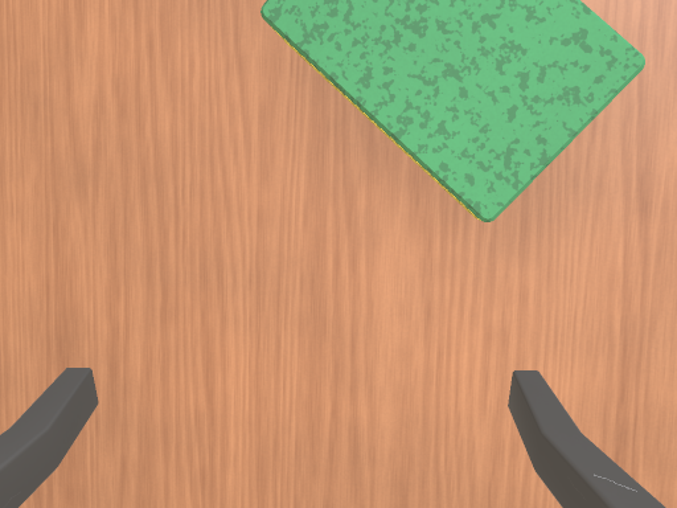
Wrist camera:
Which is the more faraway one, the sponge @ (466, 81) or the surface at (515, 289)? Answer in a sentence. Between the sponge @ (466, 81) and the surface at (515, 289), the greater distance from the camera belongs to the surface at (515, 289).
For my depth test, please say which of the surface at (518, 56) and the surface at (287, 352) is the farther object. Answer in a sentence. Of the surface at (518, 56) and the surface at (287, 352), the one farther from the camera is the surface at (287, 352).
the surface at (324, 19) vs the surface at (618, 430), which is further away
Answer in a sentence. Between the surface at (324, 19) and the surface at (618, 430), the more distant from the lens is the surface at (618, 430).
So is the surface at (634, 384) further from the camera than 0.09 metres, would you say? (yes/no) yes
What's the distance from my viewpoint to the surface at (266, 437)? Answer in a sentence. The scene depth at the surface at (266, 437) is 0.20 metres.
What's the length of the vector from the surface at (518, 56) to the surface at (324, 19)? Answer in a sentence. The surface at (324, 19) lies at a distance from the surface at (518, 56) of about 0.05 metres.
